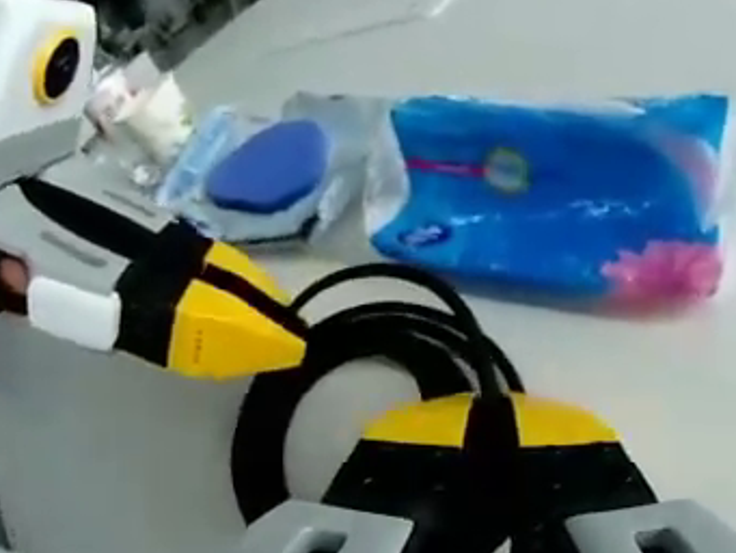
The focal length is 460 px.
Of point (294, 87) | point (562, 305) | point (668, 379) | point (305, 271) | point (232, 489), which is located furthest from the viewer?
point (294, 87)

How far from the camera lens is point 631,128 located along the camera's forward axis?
0.427 feet

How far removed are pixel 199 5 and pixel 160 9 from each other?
485mm

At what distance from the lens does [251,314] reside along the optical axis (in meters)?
0.15

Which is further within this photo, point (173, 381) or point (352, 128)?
point (352, 128)

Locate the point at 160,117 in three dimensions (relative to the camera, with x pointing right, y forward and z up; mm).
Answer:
(-175, 329, 116)

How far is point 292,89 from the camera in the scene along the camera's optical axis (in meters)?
0.39

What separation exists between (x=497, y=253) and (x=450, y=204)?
35 mm

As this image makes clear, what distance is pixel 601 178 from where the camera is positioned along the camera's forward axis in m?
0.14

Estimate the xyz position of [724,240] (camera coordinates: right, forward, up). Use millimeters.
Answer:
(104, 105, 7)

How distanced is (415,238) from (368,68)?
8.78 inches

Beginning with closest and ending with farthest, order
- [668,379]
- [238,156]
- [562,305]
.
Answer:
1. [668,379]
2. [562,305]
3. [238,156]

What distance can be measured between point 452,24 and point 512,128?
227 mm

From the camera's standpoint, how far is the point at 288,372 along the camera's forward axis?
7.01 inches

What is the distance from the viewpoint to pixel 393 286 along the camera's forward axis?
0.609ft

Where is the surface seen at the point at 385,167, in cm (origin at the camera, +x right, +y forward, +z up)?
(0.7, 19.2, 4.6)

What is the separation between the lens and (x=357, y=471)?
0.08 metres

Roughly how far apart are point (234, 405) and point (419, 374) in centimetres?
8.7

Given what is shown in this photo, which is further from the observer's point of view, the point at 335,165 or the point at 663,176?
the point at 335,165

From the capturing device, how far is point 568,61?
22.3 cm

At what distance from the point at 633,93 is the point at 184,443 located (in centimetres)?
27.3

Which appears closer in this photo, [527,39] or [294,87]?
[527,39]

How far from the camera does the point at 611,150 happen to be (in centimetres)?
13.7
